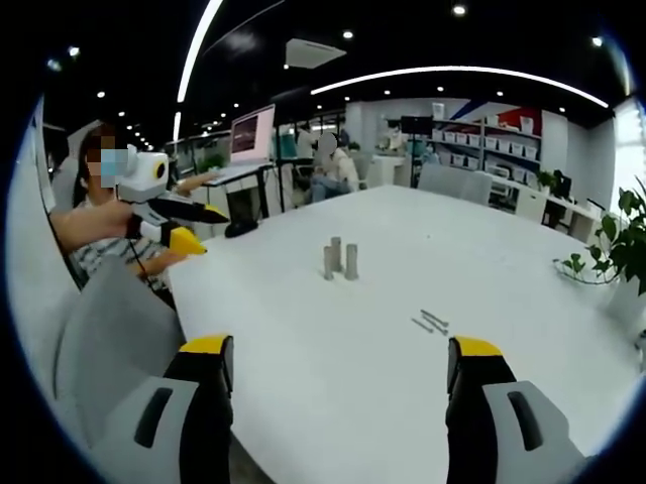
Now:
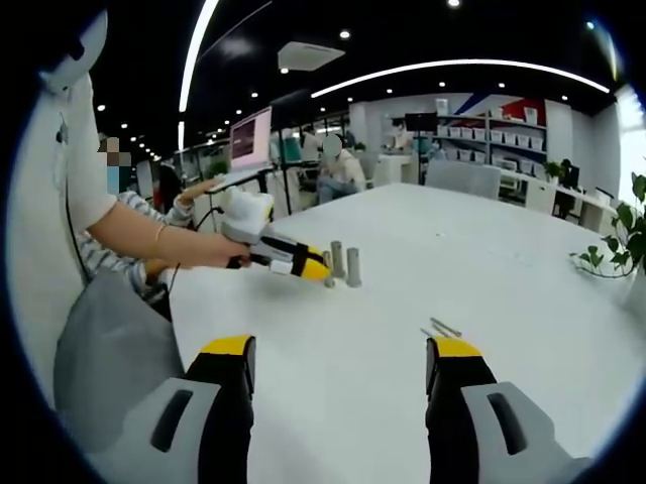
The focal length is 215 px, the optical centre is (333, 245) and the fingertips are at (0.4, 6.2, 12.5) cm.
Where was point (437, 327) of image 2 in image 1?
[427, 318]
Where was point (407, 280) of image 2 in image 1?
[400, 276]
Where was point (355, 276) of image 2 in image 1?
[353, 271]
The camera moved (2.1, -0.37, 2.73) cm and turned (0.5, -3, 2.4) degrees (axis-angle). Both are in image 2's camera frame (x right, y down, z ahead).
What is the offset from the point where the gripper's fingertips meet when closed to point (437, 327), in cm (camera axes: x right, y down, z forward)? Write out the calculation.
In image 1: (427, 318)
Lens distortion: too large to triangulate
Depth by eye ~ 24.8 cm
Right of the camera ~ 13.9 cm
Down from the camera ~ 10.9 cm
From the fingertips = (right, down, depth) - fingertips = (13.9, 10.9, 24.8) - (0.4, 6.2, 12.5) = (13.5, 4.7, 12.3) cm
Between the fingers? no
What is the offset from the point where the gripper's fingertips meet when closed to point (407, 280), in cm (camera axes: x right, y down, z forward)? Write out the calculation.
In image 1: (400, 276)
Lens distortion: small
Corrected for the turn = (400, 276) rotated by (-0.5, 3, -2.4) degrees = (414, 275)
Parallax in x = 414 - 407 = 7 px, too small to triangulate
Depth by eye ~ 35.0 cm
Right of the camera ~ 12.7 cm
Down from the camera ~ 6.0 cm
From the fingertips = (right, down, depth) - fingertips = (12.7, 6.0, 35.0) - (0.4, 6.2, 12.5) = (12.3, -0.2, 22.5) cm
Between the fingers? no
